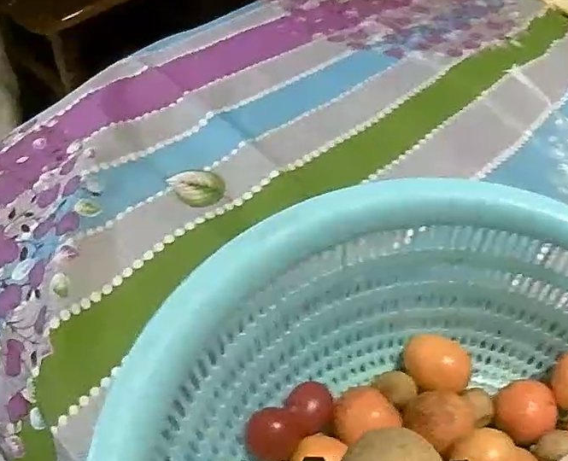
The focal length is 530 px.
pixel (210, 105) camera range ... 18.1 in
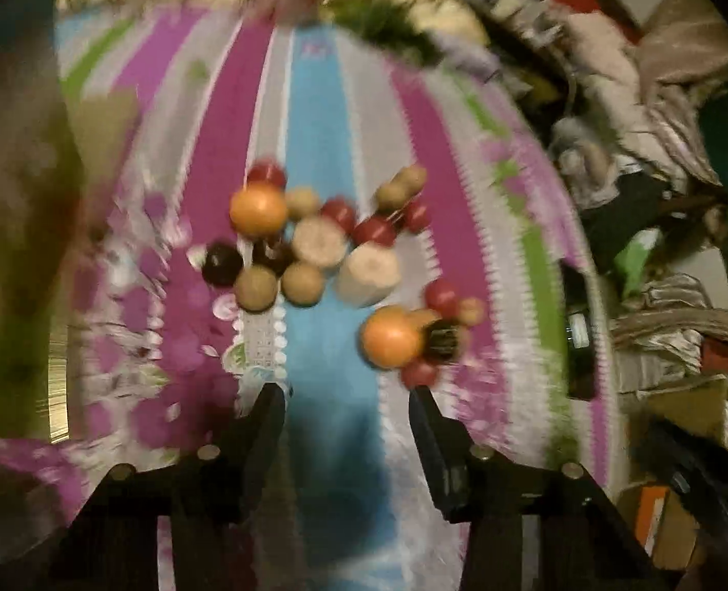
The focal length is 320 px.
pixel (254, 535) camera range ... 5.0 in
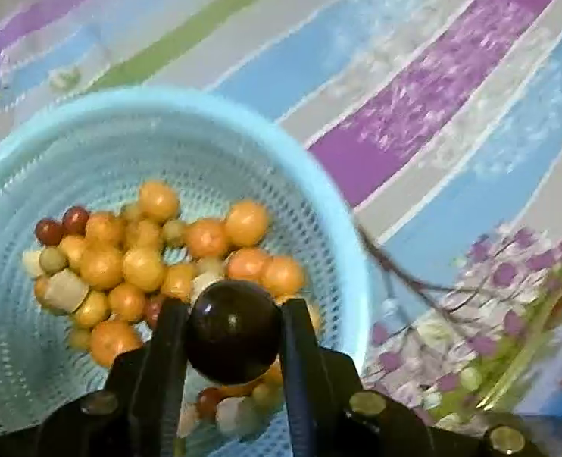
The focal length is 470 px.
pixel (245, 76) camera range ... 18.3 in
